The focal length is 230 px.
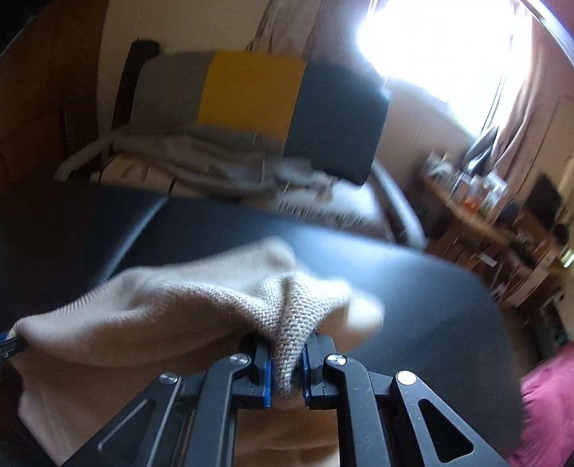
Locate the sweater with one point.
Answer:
(173, 309)

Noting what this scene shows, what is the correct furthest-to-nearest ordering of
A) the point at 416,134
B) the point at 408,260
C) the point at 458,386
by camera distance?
the point at 416,134 > the point at 408,260 > the point at 458,386

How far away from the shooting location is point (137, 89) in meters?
0.71

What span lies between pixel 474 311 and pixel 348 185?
601 mm

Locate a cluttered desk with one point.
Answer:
[489,209]

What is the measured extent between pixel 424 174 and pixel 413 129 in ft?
0.83

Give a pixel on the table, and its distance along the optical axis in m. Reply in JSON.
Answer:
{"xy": [415, 291], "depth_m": 0.410}

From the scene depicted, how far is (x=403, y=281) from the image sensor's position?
1.388 ft

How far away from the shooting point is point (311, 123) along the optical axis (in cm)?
80.2

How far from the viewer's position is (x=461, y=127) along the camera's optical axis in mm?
950

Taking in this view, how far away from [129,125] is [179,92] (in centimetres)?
29.0

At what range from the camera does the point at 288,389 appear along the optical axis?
0.07 metres

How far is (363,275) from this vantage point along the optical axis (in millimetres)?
407

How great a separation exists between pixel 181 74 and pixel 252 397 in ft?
3.45

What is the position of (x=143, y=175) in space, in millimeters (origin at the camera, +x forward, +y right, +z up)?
(634, -471, 203)

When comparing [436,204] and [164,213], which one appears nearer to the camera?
[164,213]

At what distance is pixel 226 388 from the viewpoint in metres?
0.06

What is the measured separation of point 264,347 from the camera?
0.264ft

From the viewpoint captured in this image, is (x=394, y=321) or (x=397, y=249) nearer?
(x=394, y=321)

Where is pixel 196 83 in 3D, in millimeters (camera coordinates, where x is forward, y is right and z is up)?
(721, -354, 610)
